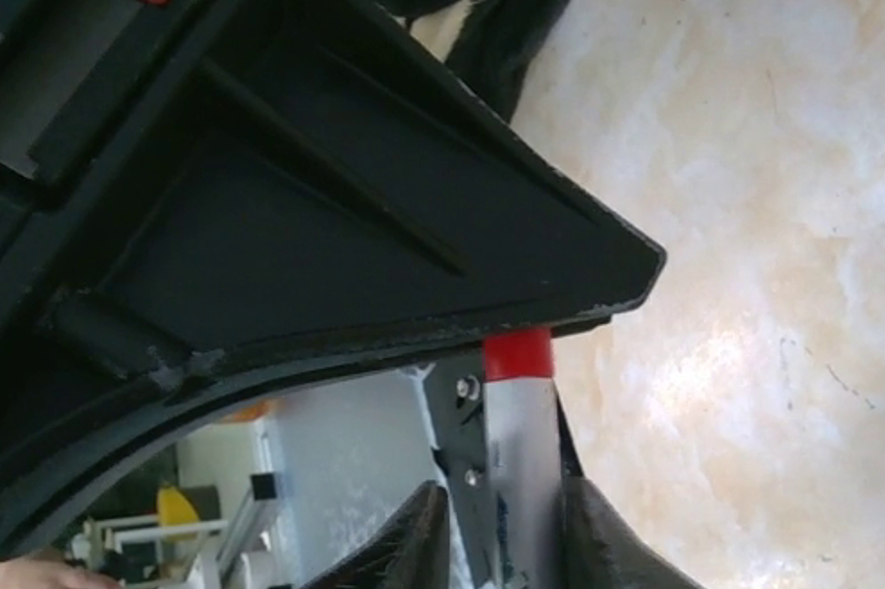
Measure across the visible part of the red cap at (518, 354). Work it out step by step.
True span ≈ 1.2 cm
Edge pixels: (484, 357), (550, 352)
Span in pixels = √((550 - 484)² + (357 - 352)²) = 66 px
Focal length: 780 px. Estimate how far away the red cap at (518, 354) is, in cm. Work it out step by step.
Depth = focal length × true span / span in pixels = 780 × 1.2 / 66 = 14.2 cm
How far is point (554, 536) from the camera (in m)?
0.138
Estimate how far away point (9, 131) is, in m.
0.096
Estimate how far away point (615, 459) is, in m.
0.328
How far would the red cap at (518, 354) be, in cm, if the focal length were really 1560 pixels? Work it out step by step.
Depth = focal length × true span / span in pixels = 1560 × 1.2 / 66 = 28.4 cm
